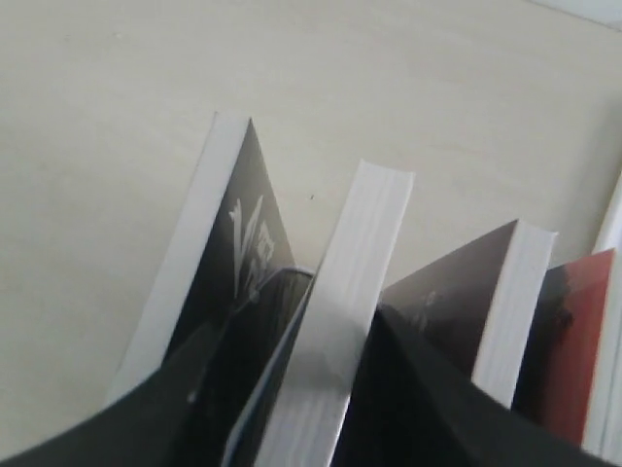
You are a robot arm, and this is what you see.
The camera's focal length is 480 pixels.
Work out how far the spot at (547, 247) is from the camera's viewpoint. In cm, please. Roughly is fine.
Around 13 cm

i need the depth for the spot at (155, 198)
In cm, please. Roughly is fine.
Around 36 cm

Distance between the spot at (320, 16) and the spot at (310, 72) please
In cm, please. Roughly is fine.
Around 6 cm

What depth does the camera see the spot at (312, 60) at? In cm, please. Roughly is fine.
Around 41 cm

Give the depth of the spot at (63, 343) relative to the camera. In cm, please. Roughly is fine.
Around 33 cm

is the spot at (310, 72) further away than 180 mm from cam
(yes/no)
Yes

